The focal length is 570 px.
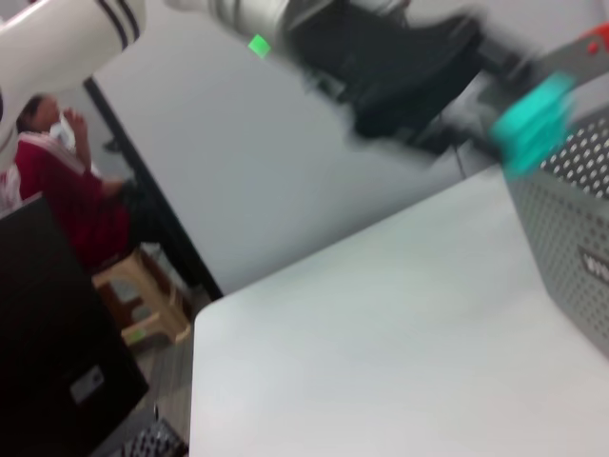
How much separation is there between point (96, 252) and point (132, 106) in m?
1.64

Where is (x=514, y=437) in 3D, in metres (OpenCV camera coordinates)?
(0.137, 0.138, 0.390)

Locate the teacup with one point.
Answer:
(536, 124)

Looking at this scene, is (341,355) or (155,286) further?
(155,286)

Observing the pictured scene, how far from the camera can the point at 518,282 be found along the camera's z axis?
1.749ft

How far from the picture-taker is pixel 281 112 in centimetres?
75.0

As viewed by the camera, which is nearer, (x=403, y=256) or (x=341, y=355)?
(x=341, y=355)

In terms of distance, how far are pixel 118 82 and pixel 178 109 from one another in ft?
0.26

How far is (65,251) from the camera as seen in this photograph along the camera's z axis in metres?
0.76

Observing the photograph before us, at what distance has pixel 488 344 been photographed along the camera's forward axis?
479 millimetres

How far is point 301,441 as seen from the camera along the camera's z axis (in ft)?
1.56

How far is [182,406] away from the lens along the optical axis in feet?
6.00

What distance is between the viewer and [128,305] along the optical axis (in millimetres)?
2464

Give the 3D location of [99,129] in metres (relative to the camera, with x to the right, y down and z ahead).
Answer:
(-1.121, -0.543, 3.090)

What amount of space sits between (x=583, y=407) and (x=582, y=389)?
15 millimetres

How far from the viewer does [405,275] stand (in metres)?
0.63

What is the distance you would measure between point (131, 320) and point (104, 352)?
1.70 metres

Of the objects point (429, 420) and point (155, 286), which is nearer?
point (429, 420)
